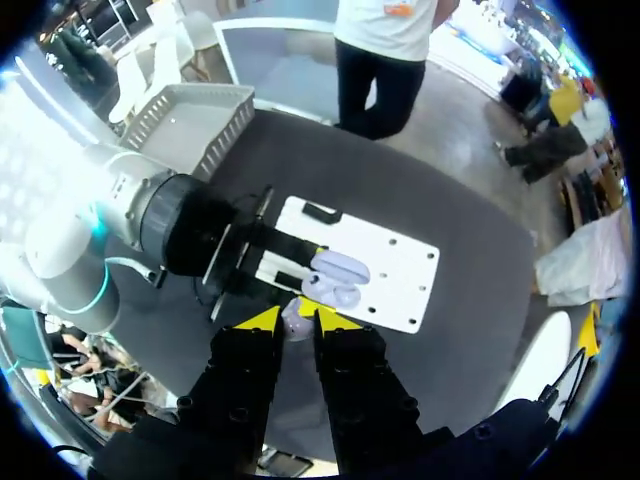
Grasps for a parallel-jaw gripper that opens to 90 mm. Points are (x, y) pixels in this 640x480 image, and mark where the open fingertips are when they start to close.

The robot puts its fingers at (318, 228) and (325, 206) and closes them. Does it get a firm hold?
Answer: Yes

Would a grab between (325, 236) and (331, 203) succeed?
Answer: Yes

